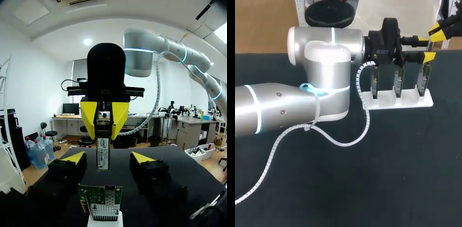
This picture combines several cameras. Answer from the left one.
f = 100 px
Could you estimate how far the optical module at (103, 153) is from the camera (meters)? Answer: Along the camera's viewing axis, the optical module at (103, 153) is 0.096 m out.
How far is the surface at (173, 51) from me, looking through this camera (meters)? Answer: In camera coordinates, the surface at (173, 51) has a depth of 0.233 m.
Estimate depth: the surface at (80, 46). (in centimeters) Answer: The surface at (80, 46) has a depth from the camera of 208.4 cm.
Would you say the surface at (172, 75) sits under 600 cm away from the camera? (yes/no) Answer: Yes
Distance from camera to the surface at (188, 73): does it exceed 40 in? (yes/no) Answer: Yes
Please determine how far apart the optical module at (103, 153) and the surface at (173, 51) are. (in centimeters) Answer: The vector from the optical module at (103, 153) to the surface at (173, 51) has a length of 34.8 cm.
